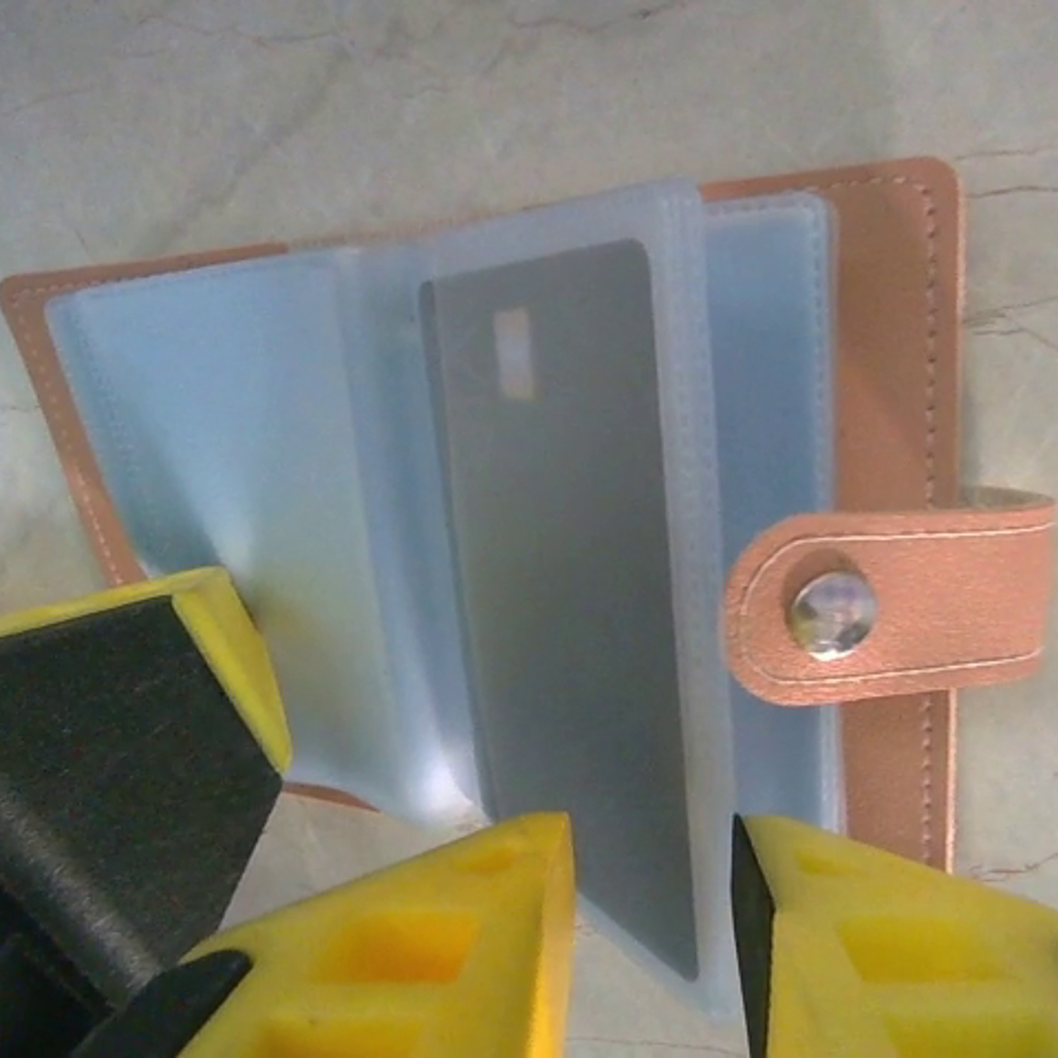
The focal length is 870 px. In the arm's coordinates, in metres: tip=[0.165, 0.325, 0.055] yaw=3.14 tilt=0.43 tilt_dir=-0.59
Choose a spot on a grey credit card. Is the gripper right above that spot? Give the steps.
Grey credit card: pixel (541, 347)
Where the gripper would land: (679, 817)
Offset right in the picture ≈ -0.020 m
Offset up in the picture ≈ 0.054 m
Picture right, in the arm's axes = (cos(yaw), sin(yaw)) = (cos(3.14), sin(3.14)) = (-1.000, 0.002)
Picture up, in the arm's axes = (-sin(yaw), cos(yaw)) = (-0.002, -1.000)
Move = offset right · picture right + offset up · picture up = -0.020 · (-1.000, 0.002) + 0.054 · (-0.002, -1.000) = (0.020, -0.054) m
New position = tip + move = (0.165, 0.325) + (0.020, -0.054) = (0.185, 0.271) m
Distance to move = √(0.020² + (-0.054)²) = 0.058 m
Lined up (within 0.02 m)? 0.058 ≥ 0.02, so no
